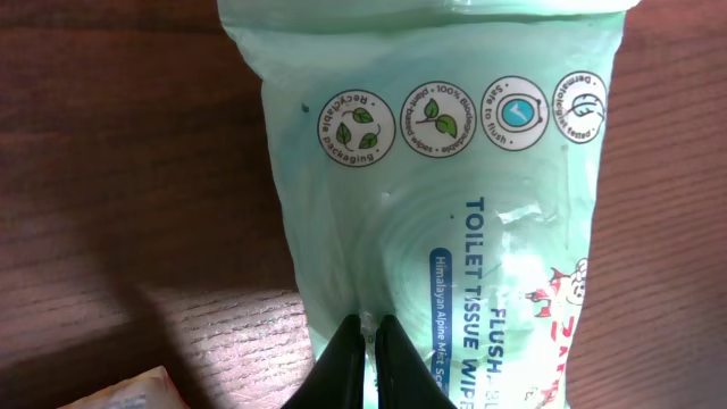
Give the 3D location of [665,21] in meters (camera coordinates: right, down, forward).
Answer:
(0.090, -0.056, 0.110)

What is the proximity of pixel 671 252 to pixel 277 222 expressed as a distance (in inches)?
5.74

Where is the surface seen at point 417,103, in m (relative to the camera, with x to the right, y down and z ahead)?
(0.011, -0.021, 0.076)

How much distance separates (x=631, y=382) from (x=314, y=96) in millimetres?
174

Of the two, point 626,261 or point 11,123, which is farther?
point 626,261

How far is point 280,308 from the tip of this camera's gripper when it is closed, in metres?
0.025

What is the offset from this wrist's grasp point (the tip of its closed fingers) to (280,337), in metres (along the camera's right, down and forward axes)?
(-0.024, 0.004, 0.010)

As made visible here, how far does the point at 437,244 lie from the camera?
3.12 inches

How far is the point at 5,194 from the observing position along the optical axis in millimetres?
79

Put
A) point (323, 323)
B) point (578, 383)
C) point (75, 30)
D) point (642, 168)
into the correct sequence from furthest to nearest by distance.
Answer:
point (578, 383), point (642, 168), point (323, 323), point (75, 30)

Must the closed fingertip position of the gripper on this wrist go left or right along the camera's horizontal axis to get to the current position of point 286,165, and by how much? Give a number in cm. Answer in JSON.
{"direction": "left", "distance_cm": 1.7}

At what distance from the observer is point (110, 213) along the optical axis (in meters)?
0.085

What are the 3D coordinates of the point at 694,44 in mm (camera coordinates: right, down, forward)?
(104, -51, 116)

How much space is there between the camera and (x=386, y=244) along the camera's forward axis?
82 mm

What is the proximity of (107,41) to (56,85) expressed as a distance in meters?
0.014

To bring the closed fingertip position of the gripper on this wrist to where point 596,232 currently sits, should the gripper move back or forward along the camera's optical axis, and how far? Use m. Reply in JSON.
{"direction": "forward", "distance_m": 0.030}

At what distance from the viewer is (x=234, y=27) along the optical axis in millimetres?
80

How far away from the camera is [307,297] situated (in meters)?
0.096

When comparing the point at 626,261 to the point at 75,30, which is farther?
the point at 626,261

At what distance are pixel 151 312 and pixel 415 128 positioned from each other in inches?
3.15

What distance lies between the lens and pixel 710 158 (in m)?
0.130

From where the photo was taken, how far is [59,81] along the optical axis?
0.249 feet

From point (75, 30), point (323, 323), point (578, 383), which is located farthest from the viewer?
point (578, 383)

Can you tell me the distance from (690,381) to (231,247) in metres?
0.204

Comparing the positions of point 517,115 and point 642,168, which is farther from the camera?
point 642,168

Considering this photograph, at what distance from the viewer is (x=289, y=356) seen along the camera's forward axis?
0.107 metres

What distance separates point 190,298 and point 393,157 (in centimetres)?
6.4
